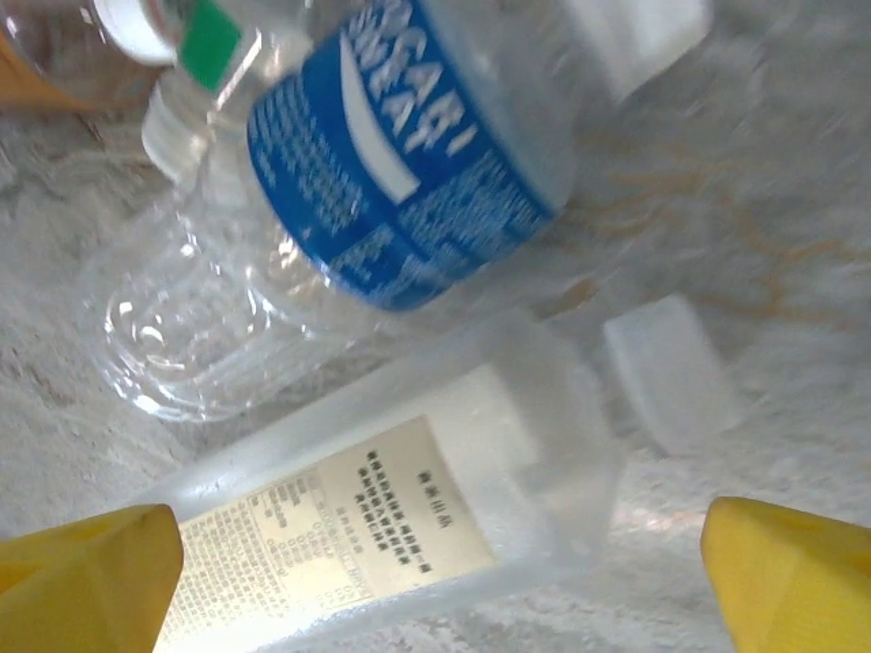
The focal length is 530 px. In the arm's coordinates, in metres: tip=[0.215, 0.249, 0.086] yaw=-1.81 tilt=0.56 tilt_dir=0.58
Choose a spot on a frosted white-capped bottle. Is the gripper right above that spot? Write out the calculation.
Frosted white-capped bottle: at (445, 483)
Spot straight below the gripper: (471, 500)
Error right in the picture ≈ -0.005 m
Error up in the picture ≈ 0.003 m
Picture right, in the arm's axes = (cos(yaw), sin(yaw)) = (cos(-1.81), sin(-1.81)) = (-0.237, -0.972)
Picture up, in the arm's axes = (-sin(yaw), cos(yaw)) = (0.972, -0.237)
Move = error right * picture right + error up * picture up = -0.005 * (-0.237, -0.972) + 0.003 * (0.972, -0.237) = (0.004, 0.004) m
New position = tip + move = (0.215, 0.249) + (0.004, 0.004) = (0.219, 0.253) m
Distance to move = sqrt(0.004^2 + 0.004^2) = 0.006 m
Lined up (within 0.02 m)? 0.006 < 0.02, so yes
